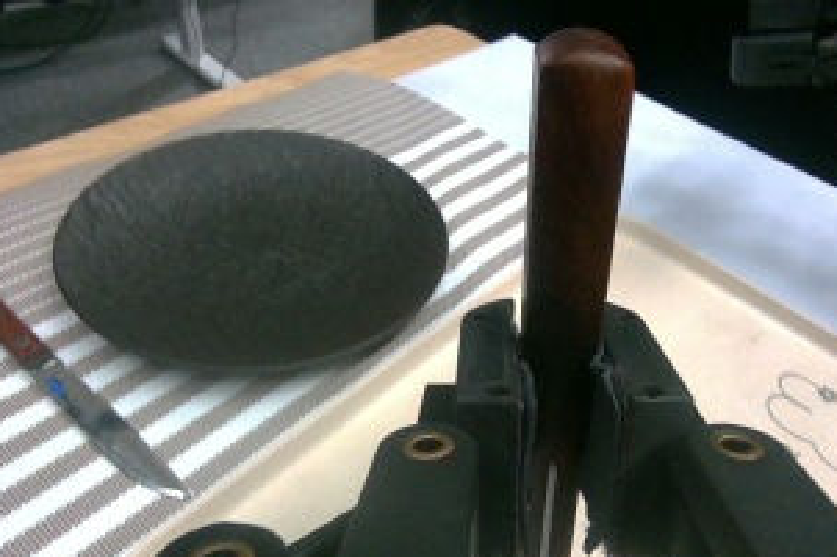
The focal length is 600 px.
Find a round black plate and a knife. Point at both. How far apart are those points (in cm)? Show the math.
Round black plate: at (250, 248), depth ≈ 35.1 cm
Knife: at (112, 436), depth ≈ 26.5 cm
Offset in the image plane ≈ 10.0 cm
Depth offset = 35.1 - 26.5 = 8.6 cm
Total distance = √(offset in the image plane² + depth offset²) = √(10.0² + 8.6²) = 13.2 cm
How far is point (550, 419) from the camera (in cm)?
9.3
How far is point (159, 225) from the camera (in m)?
0.346
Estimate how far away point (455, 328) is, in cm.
33.7
